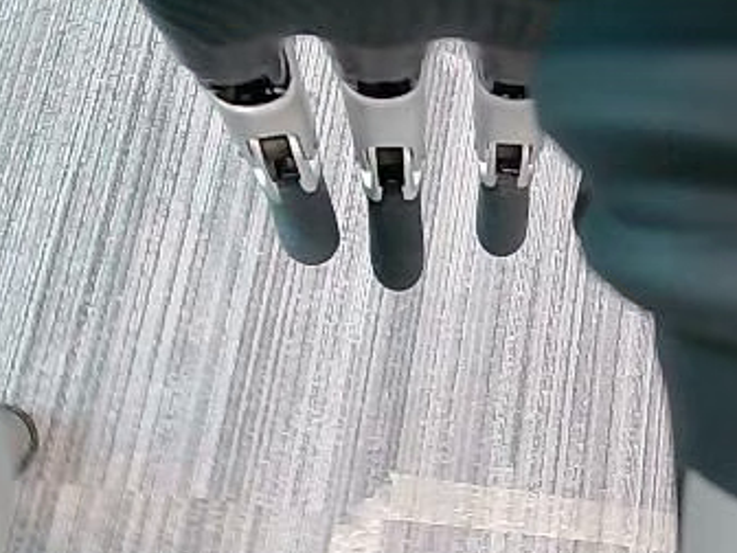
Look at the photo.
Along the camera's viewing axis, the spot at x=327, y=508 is 52.9 cm out.
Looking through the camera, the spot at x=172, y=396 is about 53.1 cm away.
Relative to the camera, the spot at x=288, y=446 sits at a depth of 53.6 cm.
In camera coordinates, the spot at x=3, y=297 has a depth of 52.8 cm.
